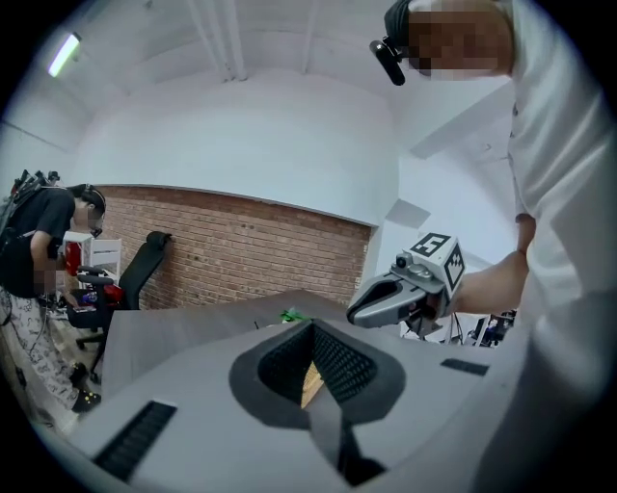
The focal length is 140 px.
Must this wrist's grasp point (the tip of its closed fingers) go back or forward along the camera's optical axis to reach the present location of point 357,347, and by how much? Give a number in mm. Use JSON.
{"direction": "back", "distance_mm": 43}

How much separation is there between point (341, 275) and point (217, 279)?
1.112 m

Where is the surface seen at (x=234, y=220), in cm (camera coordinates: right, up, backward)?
(-62.7, 22.6, -115.0)

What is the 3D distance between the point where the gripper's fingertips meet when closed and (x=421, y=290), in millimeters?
153

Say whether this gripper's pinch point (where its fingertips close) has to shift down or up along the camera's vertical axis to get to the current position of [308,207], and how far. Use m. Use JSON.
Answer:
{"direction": "up", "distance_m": 0.366}

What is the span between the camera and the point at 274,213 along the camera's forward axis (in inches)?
47.23

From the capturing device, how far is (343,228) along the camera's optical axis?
1296 millimetres

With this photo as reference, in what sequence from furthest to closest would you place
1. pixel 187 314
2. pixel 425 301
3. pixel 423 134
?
pixel 423 134 > pixel 187 314 > pixel 425 301

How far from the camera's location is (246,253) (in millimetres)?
1173

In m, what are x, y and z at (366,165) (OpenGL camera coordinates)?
(0.528, 0.753, -1.174)

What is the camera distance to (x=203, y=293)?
1117mm

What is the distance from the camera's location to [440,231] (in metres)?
1.355

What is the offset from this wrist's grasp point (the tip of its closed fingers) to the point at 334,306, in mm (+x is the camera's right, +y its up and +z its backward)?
(164, -350, -833)

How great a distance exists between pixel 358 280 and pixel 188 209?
1.712m

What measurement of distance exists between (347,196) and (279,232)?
2.121ft

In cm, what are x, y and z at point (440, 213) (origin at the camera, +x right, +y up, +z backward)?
(154.0, 40.4, -134.8)

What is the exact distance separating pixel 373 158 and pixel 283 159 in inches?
32.64

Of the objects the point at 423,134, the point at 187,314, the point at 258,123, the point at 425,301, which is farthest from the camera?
the point at 258,123

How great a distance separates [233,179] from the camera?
1.014 metres

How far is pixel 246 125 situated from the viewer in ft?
3.300

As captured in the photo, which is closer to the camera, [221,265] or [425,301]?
[425,301]

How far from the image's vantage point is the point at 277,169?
3.485 ft

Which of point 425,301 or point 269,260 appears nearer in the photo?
point 425,301

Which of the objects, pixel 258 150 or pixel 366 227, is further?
pixel 366 227

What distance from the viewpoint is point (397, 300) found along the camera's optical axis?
0.534 ft

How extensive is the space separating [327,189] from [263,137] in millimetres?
713

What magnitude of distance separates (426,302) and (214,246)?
137.3 centimetres
